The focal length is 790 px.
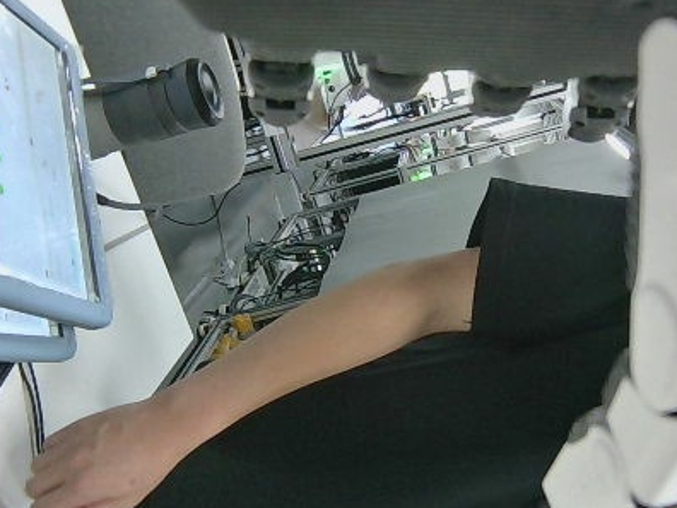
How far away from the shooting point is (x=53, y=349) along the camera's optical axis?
70.2 cm

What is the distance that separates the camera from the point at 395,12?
3.71 inches

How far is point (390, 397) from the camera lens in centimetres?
77.5

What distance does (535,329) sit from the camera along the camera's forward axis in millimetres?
759

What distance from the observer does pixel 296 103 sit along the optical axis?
0.158m

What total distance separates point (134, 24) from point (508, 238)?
695mm

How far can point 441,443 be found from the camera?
745 mm

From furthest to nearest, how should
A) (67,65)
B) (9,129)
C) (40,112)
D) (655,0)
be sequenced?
(67,65) > (40,112) > (9,129) > (655,0)

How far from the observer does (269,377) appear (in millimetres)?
739

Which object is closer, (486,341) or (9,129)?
(9,129)

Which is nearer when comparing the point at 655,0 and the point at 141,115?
the point at 655,0

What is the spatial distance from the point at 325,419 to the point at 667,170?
712 mm

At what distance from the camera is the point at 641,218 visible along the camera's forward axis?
104 mm

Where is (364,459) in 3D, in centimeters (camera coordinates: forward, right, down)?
(75.7, 2.6, 19.7)

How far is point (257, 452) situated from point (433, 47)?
2.394 feet

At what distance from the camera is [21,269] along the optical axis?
2.085ft

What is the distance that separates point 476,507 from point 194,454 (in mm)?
285

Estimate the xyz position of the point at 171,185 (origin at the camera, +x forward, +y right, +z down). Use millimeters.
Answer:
(1269, -257, -106)

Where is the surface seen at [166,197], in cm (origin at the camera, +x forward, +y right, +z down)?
(127.4, -26.6, -8.8)

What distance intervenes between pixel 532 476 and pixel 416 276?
8.74 inches

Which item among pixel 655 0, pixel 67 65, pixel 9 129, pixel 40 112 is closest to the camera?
pixel 655 0

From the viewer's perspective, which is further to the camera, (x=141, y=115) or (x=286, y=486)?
(x=141, y=115)

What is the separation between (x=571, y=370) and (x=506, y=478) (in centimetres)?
12.0
